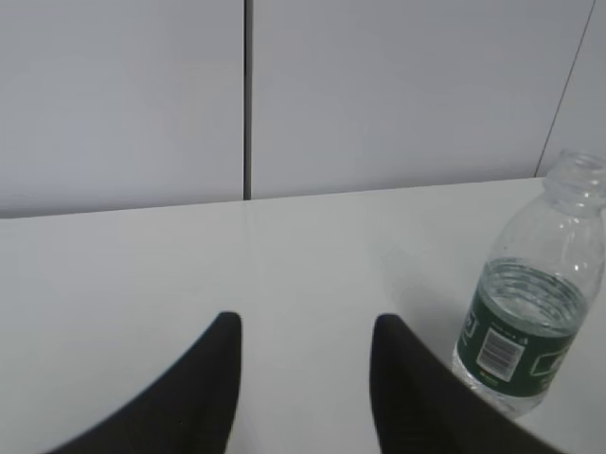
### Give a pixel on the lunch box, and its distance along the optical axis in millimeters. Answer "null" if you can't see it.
null

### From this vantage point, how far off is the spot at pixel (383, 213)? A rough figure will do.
516 mm

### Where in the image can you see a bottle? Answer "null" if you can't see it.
(530, 313)

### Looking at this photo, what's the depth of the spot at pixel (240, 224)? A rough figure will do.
477 mm

